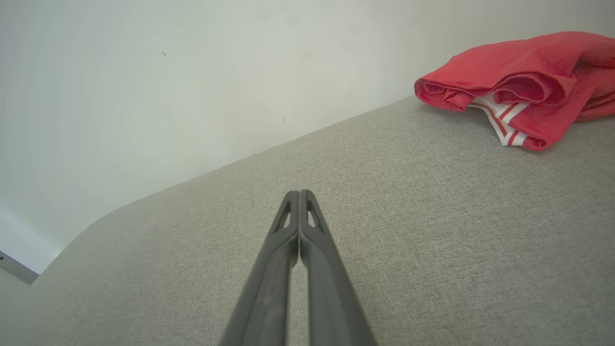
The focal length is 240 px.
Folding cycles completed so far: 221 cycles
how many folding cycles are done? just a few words 221 cycles
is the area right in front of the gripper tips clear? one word Yes
For this image, determine the depth of pixel (218, 291). about 222 millimetres
camera to pixel (158, 105) distance pls about 600 millimetres
what is distance between pixel (423, 23) and the red garment at (524, 82) about 387 millimetres
Quick one: depth of the red garment at (524, 82)? about 195 millimetres
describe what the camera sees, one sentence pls A gripper with its two grey fingers together points across a plain grey surface toward a pale wall, with a crumpled red cloth with white trim at the upper right.
